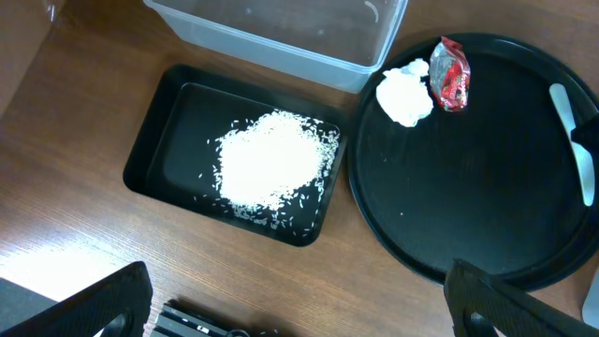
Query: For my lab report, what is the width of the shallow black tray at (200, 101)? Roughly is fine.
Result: 19 cm
